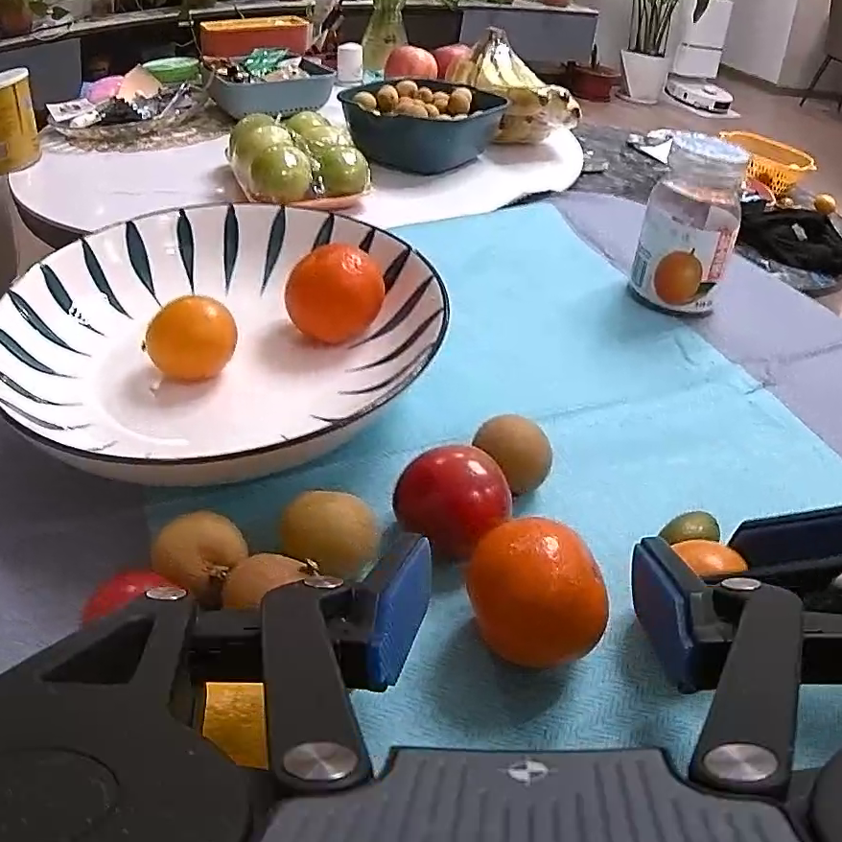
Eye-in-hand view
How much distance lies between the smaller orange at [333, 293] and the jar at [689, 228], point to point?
17.1 cm.
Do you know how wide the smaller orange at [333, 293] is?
4.0 cm.
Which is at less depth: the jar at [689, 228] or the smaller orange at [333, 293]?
The smaller orange.
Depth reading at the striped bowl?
23.6 cm.
